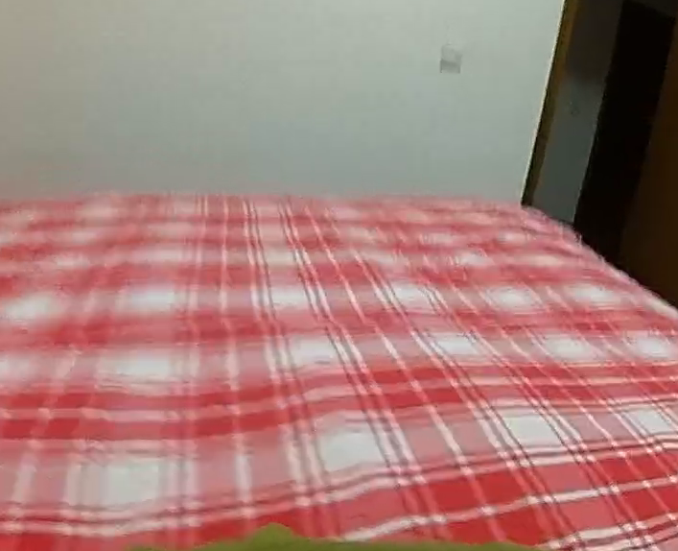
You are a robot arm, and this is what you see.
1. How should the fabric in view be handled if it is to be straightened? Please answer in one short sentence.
Grasp the fabric gently by an edge and pull it slowly until it lies flat.
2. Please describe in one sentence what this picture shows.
The picture shows a bed-like surface covered with a red, pink and white plaid cloth, set against a pale wall with a small switch-like plate and a dark doorway to the right.
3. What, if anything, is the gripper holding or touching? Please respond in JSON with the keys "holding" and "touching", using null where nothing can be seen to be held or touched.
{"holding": null, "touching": null}
4. please estimate depth for the plaid sheet @ x=327, y=361
Close to 22.4in.
